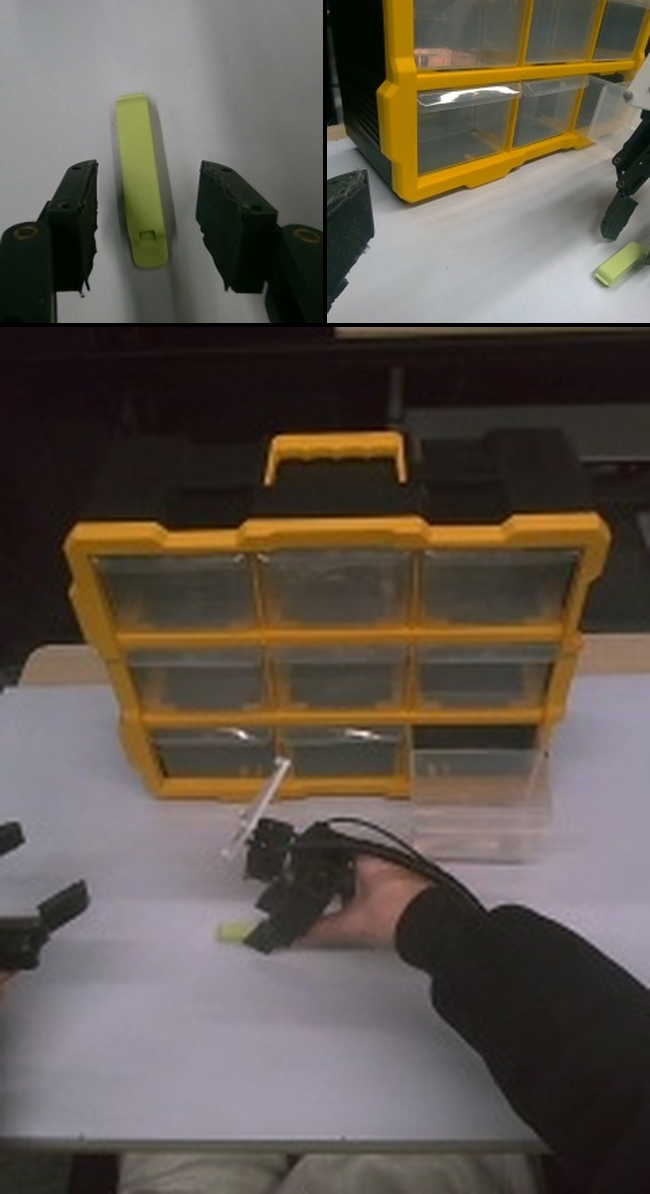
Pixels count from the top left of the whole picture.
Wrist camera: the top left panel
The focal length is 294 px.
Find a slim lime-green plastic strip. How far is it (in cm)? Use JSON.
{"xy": [140, 182], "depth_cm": 11.0}
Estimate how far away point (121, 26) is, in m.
0.14
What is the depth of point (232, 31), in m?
0.13
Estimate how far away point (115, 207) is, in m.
0.12
